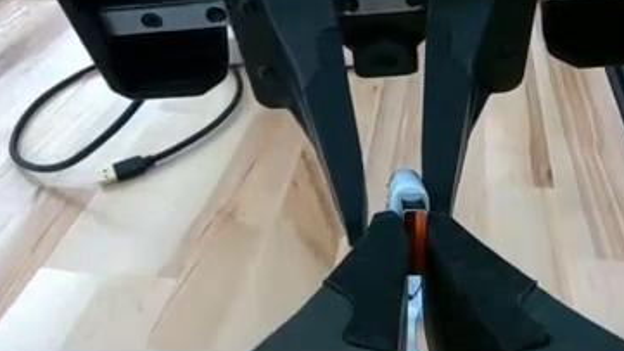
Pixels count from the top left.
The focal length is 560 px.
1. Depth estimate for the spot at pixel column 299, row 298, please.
Approx. 333 millimeters.
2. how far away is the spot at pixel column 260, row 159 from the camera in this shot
Approx. 433 millimeters.
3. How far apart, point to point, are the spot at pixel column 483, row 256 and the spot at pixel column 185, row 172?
Approx. 368 millimeters.
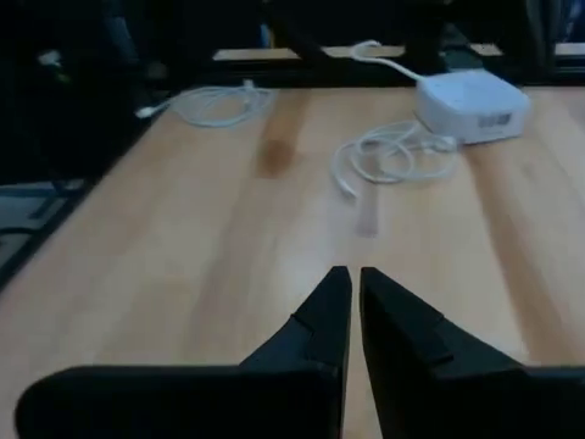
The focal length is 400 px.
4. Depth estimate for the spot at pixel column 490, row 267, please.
Approx. 290 millimeters.
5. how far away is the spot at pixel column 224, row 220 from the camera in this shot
Approx. 368 millimeters.
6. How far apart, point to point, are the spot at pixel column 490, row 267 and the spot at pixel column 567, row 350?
Approx. 76 millimeters.
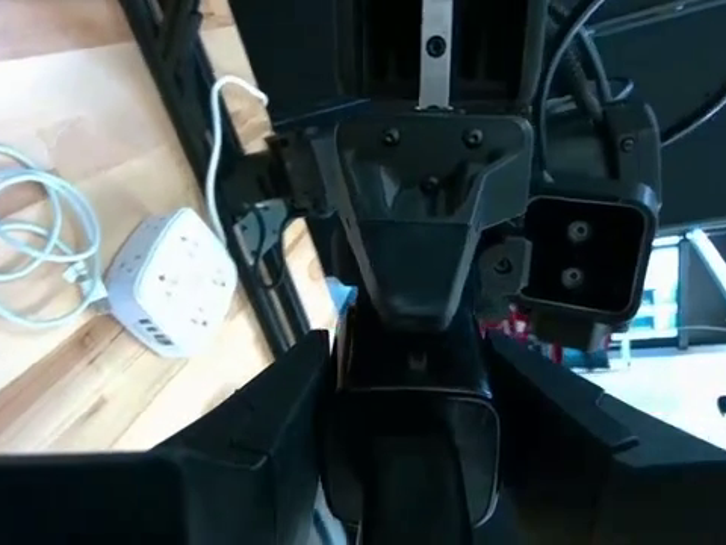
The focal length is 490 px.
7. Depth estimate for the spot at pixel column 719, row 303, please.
Approx. 3871 millimeters.
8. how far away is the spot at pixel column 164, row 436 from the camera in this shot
Approx. 432 millimeters.
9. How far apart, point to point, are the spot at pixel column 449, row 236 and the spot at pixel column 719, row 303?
Approx. 4714 millimeters.
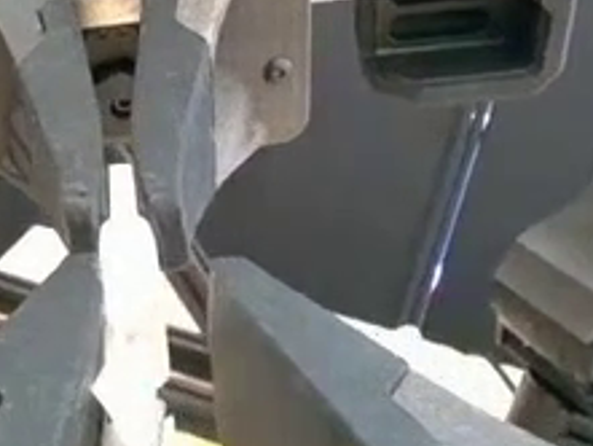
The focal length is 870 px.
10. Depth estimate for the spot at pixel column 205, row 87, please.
Approx. 138 millimeters.
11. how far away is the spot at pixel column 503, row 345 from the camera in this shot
Approx. 511 millimeters.
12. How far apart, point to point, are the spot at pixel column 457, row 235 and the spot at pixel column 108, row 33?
Approx. 1307 millimeters.
